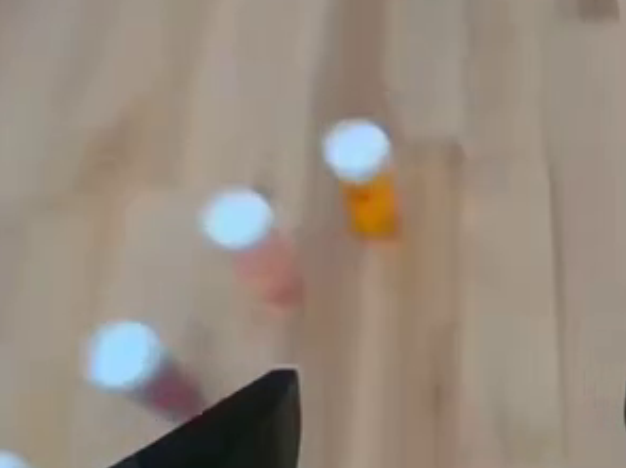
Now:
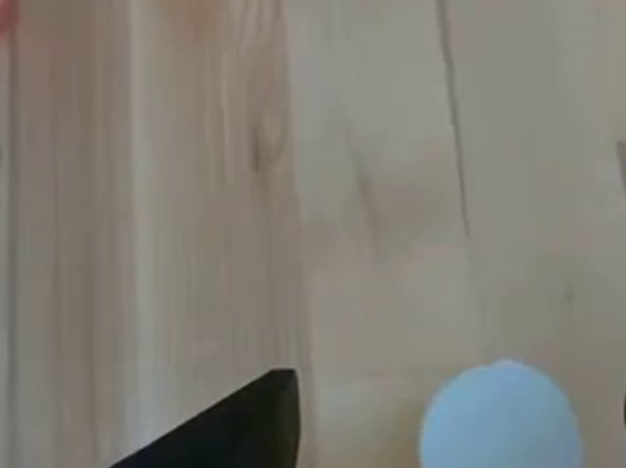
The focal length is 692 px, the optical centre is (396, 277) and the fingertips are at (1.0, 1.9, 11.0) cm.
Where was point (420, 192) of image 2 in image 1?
[536, 430]
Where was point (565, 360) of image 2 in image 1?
out of view
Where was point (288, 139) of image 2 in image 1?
[456, 384]
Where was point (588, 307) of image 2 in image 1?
out of view
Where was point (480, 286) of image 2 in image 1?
out of view
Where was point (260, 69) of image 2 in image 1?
[443, 335]
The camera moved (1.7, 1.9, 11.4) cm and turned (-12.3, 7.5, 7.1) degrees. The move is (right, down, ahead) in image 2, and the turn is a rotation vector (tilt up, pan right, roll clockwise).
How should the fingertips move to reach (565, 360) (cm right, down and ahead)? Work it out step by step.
Same point in image 1: out of view, so can't triangulate
Depth by eye ≈ 17.4 cm
Right of the camera = (x - centre x) · depth / focal length = (565 - 396) · 17.4 / 692 = 4.2 cm
Down from the camera = (y - centre y) · depth / focal length = (360 - 277) · 17.4 / 692 = 2.1 cm
From the fingertips = (right, down, depth) - fingertips = (4.2, 2.1, 17.4) - (1.0, 1.9, 11.0) = (3.2, 0.2, 6.4) cm
Would closing now pinch that exact spot? no
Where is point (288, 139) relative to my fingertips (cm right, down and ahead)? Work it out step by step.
Same point in image 1: (456, 384)
Lens distortion: small
With the camera's turn undone = (456, 384) rotated by (12.3, -7.5, -7.1) degrees = (368, 232)
Parallax in y = 232 - 139 = 93 px
Pixels from centre = 232 - 277 = -45 px
Depth = (focal length · move down - pixels from centre · move ahead) / parallax = (692 · 1.9 - (-45) · 11.4) / 93 = (1314.8 - (-513)) / 93 = 1827.8 / 93 = 19.7 cm
Right of the camera = (x - centre x) · depth / focal length = (288 - 396) · 19.7 / 692 = -3.1 cm
Down from the camera = (y - centre y) · depth / focal length = (139 - 277) · 19.7 / 692 = -3.9 cm
From the fingertips = (right, down, depth) - fingertips = (-3.1, -3.9, 19.7) - (1.0, 1.9, 11.0) = (-4.1, -5.8, 8.7) cm
Would closing now pinch that exact spot? no
